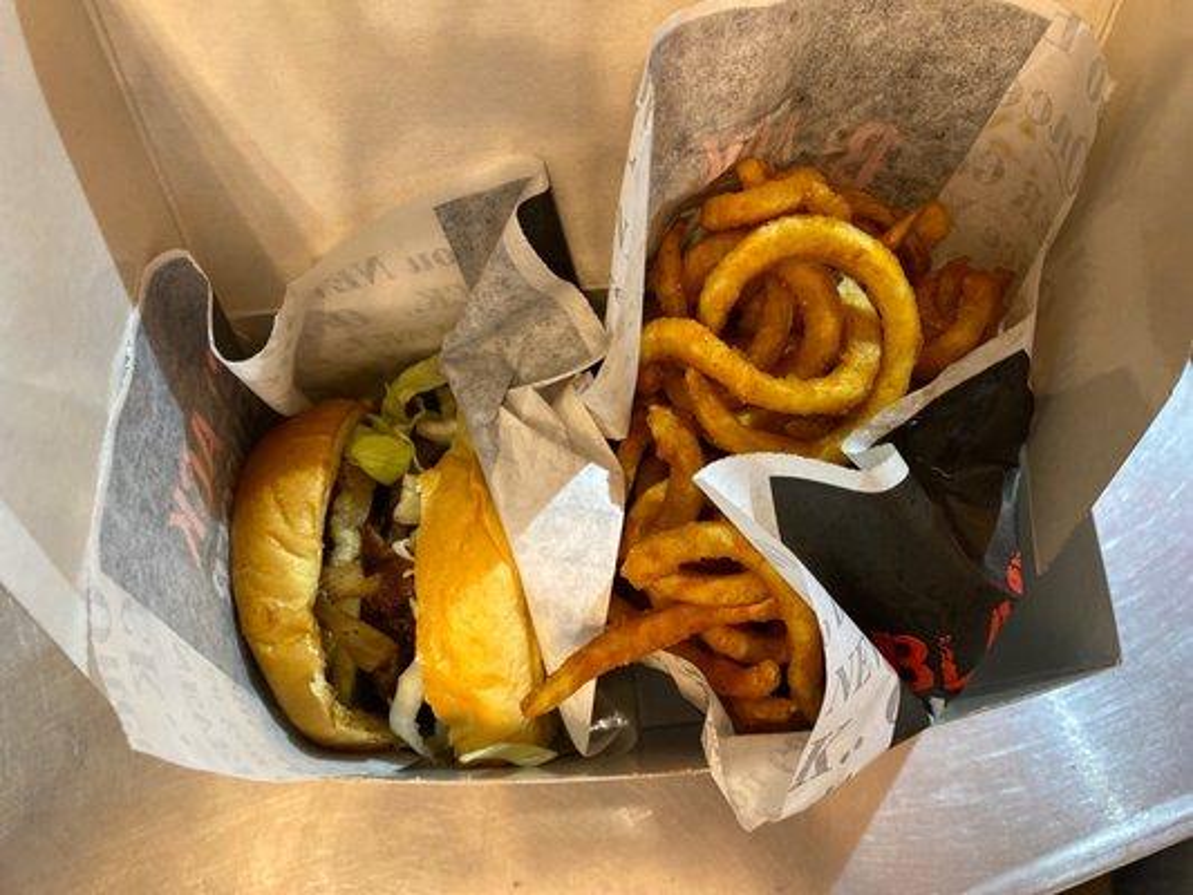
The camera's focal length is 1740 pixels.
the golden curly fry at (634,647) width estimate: 1 centimetre.
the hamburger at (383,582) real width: 12 centimetres.
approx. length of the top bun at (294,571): 9 centimetres.
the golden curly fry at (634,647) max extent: 7 centimetres.
